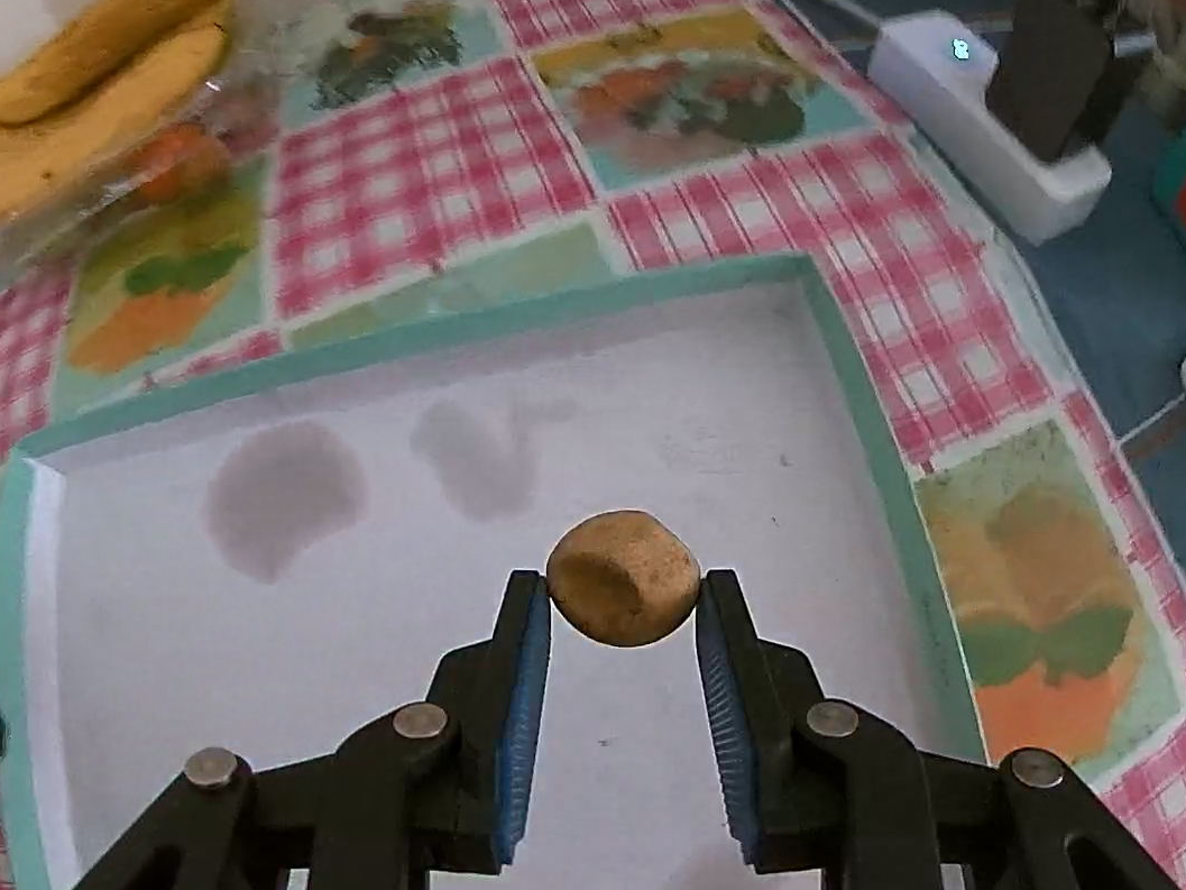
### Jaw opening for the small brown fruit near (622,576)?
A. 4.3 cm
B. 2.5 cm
B. 2.5 cm

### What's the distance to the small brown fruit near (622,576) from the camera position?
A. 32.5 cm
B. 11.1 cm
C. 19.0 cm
B. 11.1 cm

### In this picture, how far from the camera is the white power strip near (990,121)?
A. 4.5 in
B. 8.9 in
B. 8.9 in

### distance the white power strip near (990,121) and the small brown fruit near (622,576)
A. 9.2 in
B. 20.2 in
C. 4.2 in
A. 9.2 in

